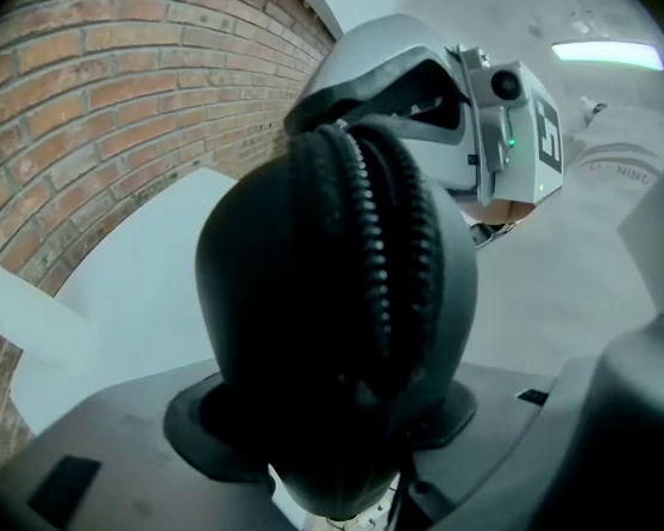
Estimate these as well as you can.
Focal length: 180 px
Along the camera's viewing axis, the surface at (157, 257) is 26.9 cm out.
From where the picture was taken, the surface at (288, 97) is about 79.8 cm away.
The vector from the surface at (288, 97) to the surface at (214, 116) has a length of 62.0 cm.
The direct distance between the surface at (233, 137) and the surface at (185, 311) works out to 73.8 cm.
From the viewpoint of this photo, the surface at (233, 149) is 64.8 cm away.
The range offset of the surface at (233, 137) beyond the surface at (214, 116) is 16.9 cm.
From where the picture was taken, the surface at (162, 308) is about 23.3 cm away.
